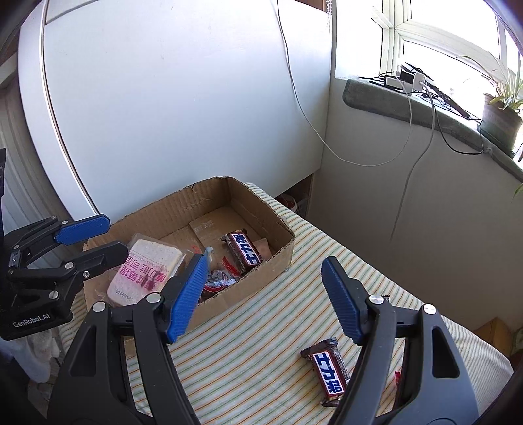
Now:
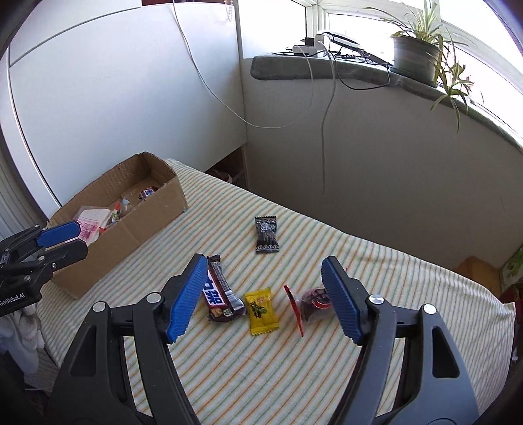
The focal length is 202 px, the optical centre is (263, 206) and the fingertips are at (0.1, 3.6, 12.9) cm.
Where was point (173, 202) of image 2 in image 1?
[281, 264]
